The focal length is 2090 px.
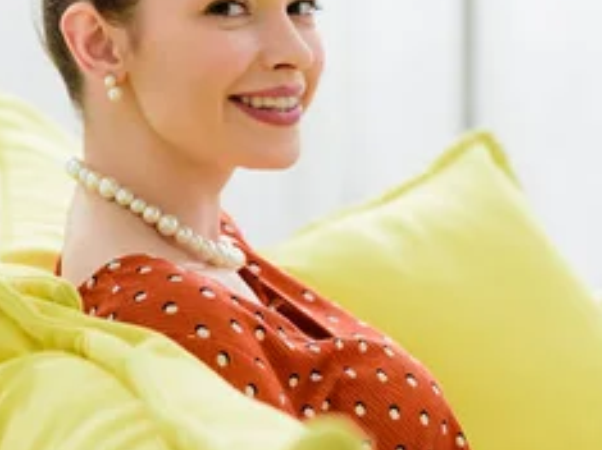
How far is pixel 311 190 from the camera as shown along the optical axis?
399 centimetres

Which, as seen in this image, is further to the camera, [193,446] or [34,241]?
[34,241]

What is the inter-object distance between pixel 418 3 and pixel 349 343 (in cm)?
264

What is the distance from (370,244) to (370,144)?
199 cm

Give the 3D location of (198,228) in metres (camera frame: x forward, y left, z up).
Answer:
(1.60, 0.08, 0.00)

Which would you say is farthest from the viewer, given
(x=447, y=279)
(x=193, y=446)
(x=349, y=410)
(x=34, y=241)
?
(x=447, y=279)

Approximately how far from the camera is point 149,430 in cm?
97

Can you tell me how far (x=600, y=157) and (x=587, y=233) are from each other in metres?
0.16

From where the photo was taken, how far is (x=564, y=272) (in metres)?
2.12

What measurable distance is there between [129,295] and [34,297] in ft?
0.41

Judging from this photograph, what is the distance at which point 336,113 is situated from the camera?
3981 mm

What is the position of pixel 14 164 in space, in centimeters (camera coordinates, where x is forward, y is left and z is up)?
(192, 26, 5)

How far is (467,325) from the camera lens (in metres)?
2.03

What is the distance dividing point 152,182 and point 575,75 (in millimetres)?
2634

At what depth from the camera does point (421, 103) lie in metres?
4.09

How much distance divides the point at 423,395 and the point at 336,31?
2555 millimetres

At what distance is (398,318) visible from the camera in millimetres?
2024

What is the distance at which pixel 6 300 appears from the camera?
1218 millimetres

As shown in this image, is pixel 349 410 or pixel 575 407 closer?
pixel 349 410

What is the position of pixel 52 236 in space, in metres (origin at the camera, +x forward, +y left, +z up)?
(1.76, 0.21, -0.01)

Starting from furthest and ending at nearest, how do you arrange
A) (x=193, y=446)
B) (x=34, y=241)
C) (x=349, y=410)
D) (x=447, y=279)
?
(x=447, y=279) → (x=34, y=241) → (x=349, y=410) → (x=193, y=446)

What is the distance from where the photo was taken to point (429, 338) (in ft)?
6.62

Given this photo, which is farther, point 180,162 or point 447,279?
point 447,279
